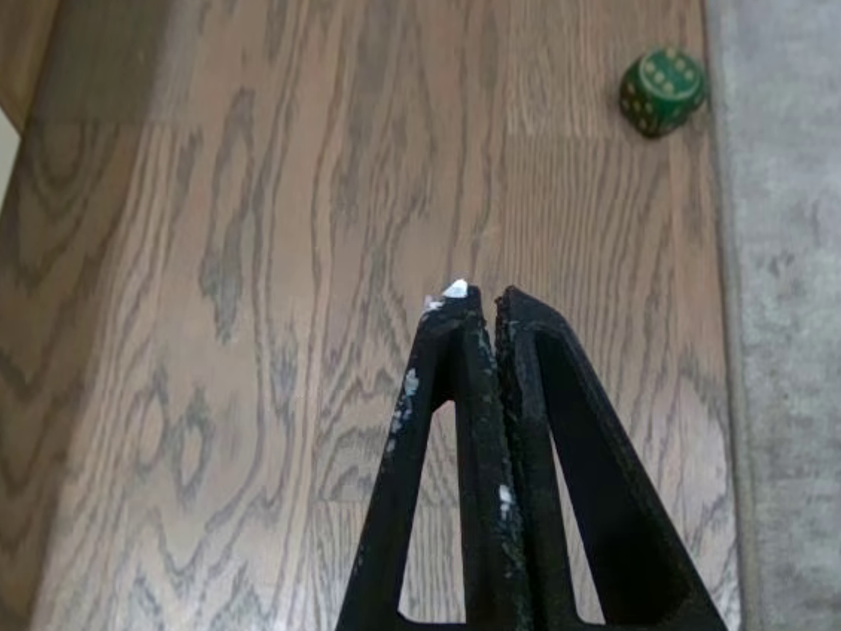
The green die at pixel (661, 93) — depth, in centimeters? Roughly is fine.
73 cm

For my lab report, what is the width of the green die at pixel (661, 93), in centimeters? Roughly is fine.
6 cm

